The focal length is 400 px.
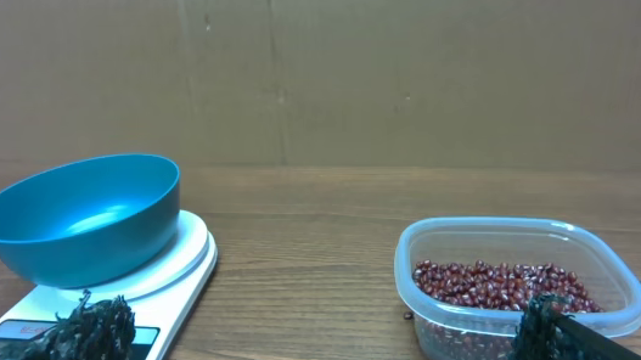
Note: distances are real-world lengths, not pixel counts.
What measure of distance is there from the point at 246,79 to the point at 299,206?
0.218 m

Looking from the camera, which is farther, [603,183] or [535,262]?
[603,183]

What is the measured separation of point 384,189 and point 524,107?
0.748 feet

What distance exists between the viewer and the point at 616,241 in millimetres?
413

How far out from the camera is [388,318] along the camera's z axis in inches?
13.35

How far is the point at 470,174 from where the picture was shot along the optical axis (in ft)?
1.905

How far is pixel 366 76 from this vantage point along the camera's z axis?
568 millimetres

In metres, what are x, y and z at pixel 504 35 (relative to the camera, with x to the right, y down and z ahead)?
(0.243, -0.191, 0.513)

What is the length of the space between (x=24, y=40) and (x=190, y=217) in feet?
1.536

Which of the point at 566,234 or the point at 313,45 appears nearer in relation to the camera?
the point at 566,234

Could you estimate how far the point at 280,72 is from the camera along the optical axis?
0.588 m

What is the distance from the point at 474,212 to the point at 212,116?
1.379 ft

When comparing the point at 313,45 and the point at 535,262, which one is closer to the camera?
the point at 535,262

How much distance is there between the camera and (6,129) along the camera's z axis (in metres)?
0.718

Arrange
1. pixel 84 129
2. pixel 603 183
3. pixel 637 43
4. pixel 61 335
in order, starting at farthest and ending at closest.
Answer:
1. pixel 84 129
2. pixel 603 183
3. pixel 637 43
4. pixel 61 335

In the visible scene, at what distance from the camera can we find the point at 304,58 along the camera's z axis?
572mm

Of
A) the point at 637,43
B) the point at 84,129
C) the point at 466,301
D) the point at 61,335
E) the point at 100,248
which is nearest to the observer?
the point at 61,335

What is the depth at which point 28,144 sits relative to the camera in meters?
0.724

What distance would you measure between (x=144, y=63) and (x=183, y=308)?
0.434m

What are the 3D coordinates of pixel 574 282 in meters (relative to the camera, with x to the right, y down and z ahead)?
(0.201, 0.081, 0.306)

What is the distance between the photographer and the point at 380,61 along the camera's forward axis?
556mm

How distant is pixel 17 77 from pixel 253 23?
0.429 m

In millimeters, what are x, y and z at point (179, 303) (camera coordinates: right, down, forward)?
(-121, 106, 342)
